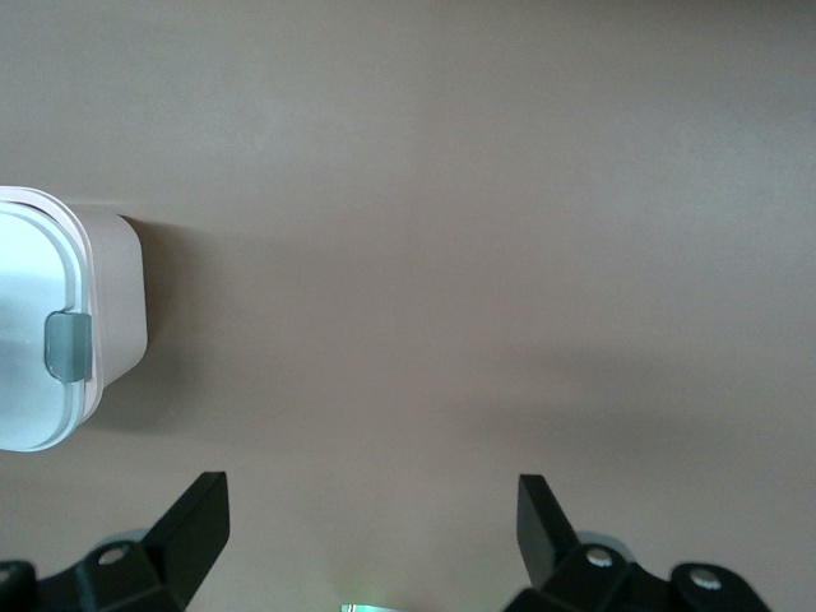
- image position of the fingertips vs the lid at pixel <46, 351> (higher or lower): lower
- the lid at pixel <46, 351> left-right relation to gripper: left
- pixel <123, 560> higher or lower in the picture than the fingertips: lower
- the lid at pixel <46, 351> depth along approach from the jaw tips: 29 cm
